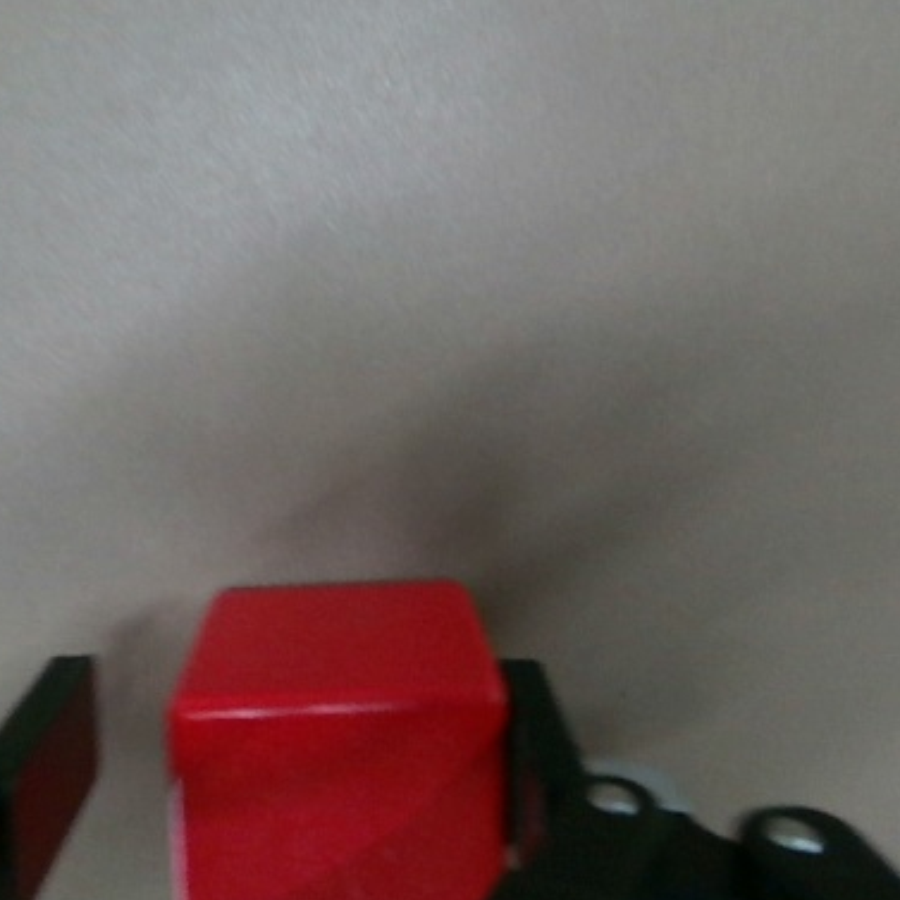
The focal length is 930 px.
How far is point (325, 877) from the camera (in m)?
0.129
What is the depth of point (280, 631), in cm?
14.8
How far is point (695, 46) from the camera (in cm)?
16.5
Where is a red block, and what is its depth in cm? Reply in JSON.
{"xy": [337, 710], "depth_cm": 12.6}
